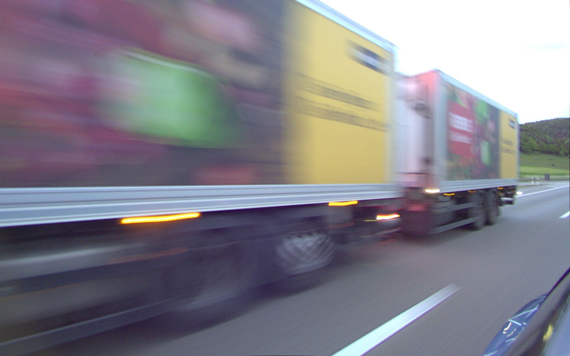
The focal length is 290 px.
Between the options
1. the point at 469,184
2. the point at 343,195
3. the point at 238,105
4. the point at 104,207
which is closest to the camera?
the point at 104,207

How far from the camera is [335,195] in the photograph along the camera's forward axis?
397 cm

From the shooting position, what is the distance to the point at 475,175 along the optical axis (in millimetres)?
7713

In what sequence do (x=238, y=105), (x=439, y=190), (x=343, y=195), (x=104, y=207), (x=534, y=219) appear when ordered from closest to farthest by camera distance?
(x=104, y=207) < (x=238, y=105) < (x=343, y=195) < (x=439, y=190) < (x=534, y=219)

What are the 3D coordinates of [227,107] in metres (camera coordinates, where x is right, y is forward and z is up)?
(-0.54, 2.98, 0.65)

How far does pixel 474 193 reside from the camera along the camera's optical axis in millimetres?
7932

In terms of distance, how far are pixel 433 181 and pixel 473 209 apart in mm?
2747

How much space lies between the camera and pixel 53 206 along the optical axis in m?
2.03

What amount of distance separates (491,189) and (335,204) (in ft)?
23.2

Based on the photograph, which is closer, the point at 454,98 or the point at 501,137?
the point at 454,98

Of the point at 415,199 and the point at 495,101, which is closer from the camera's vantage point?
the point at 415,199

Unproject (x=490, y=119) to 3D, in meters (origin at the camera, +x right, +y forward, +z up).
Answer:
(6.09, 8.56, 1.54)

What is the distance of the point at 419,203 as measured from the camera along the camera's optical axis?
6.67 metres

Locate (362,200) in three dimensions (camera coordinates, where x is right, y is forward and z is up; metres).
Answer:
(1.32, 4.80, -0.41)

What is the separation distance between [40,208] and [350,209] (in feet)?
13.1

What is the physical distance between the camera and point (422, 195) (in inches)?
252

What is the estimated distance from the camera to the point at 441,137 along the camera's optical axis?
20.7 feet

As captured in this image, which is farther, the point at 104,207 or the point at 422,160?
the point at 422,160

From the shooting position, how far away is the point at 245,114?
3.10 meters

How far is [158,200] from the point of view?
8.06 ft

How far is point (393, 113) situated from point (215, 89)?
335 centimetres

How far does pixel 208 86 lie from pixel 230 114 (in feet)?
1.10

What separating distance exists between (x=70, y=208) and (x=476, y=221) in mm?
9317
